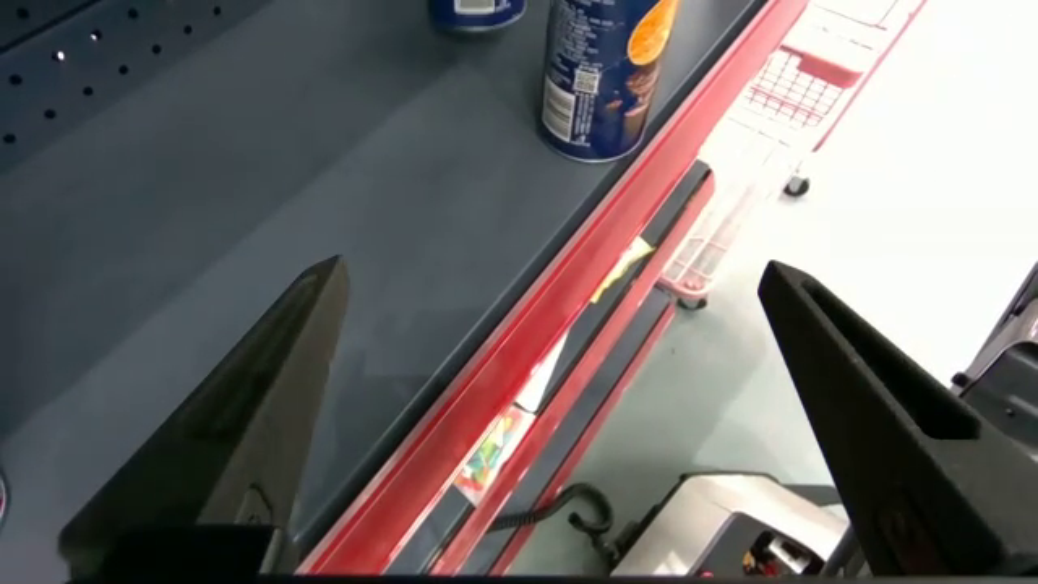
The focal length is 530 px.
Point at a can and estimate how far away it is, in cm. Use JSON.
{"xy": [607, 33], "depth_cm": 24.5}
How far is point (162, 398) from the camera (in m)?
0.25
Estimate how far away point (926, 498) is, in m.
0.08
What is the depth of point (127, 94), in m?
0.34
